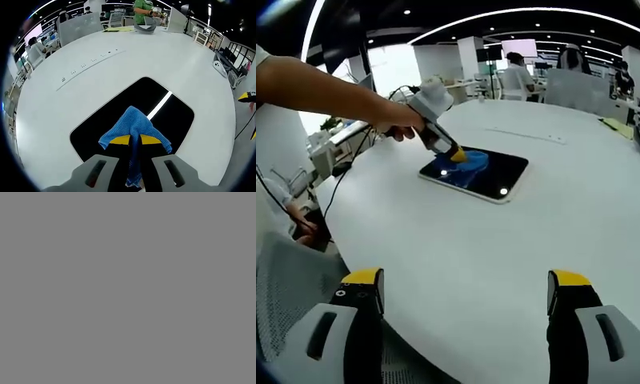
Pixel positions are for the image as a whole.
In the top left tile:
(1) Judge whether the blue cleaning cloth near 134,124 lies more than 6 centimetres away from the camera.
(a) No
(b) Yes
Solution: b
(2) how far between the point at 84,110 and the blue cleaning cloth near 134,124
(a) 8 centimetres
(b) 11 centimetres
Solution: b
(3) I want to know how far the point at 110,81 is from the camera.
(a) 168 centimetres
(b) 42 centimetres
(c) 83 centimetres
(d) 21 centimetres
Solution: d
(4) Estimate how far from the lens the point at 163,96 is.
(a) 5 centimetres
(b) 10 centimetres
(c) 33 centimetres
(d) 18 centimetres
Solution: d
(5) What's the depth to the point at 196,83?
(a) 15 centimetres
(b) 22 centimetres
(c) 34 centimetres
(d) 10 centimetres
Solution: b
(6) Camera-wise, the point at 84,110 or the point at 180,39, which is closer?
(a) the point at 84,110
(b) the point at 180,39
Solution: a
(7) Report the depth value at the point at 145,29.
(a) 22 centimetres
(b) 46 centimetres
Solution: b
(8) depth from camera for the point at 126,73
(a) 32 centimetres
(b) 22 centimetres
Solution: b
